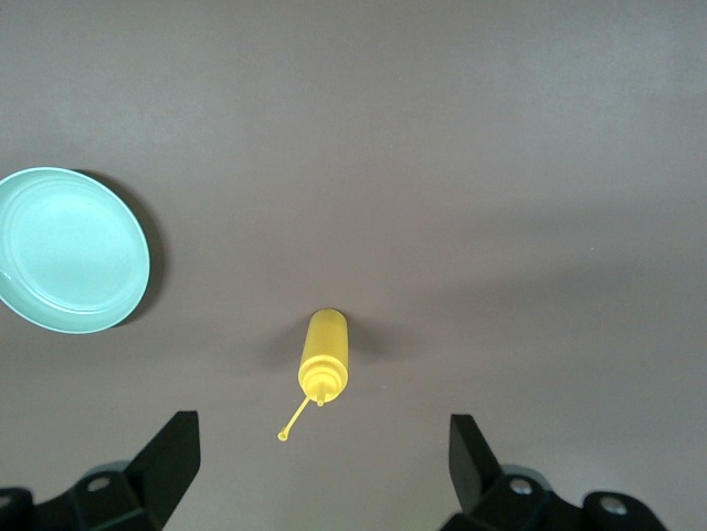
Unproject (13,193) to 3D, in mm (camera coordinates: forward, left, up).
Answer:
(485, 392, 85)

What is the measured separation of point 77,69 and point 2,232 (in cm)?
21.2

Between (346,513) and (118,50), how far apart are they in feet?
2.19

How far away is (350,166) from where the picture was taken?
493mm

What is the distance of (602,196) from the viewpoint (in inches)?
19.81

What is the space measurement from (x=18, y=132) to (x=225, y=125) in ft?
0.78

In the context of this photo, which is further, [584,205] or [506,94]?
[584,205]

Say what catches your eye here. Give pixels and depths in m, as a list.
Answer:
- yellow bottle (324,353): 0.414 m

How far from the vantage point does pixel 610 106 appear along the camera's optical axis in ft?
1.56

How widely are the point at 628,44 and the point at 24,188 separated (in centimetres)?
69.3

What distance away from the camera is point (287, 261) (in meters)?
0.52

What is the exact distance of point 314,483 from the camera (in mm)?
610

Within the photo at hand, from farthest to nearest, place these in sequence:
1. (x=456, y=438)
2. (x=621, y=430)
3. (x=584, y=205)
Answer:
(x=621, y=430)
(x=584, y=205)
(x=456, y=438)

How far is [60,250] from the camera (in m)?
0.51

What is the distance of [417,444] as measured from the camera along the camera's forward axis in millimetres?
593

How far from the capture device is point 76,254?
51.2 cm

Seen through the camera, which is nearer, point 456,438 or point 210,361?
point 456,438

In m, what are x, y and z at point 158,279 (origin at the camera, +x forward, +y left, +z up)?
(0.528, 0.245, -0.015)
